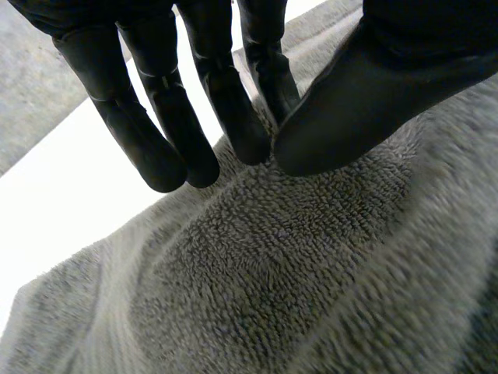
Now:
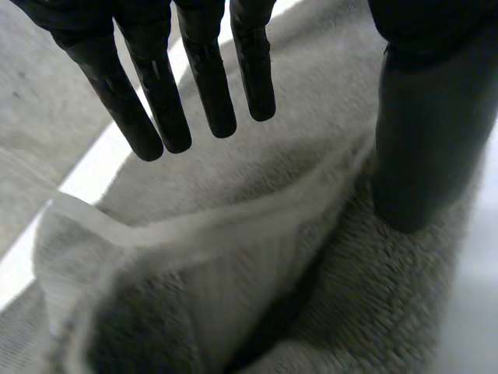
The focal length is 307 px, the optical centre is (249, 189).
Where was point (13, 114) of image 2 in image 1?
out of view
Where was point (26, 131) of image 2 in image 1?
out of view
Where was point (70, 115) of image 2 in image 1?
[28, 87]
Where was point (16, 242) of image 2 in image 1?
out of view
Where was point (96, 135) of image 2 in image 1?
[60, 117]
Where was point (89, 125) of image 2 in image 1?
[52, 104]
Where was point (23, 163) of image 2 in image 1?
out of view
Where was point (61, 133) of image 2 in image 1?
[14, 108]
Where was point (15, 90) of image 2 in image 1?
out of view
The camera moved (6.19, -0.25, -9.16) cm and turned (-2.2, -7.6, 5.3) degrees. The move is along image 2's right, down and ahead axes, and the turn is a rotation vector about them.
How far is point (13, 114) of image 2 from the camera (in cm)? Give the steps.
Match in image 1: out of view, so can't triangulate
Estimated depth: about 54.4 cm
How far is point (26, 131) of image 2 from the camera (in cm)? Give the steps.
Match in image 1: out of view, so can't triangulate
Estimated depth: about 55.8 cm
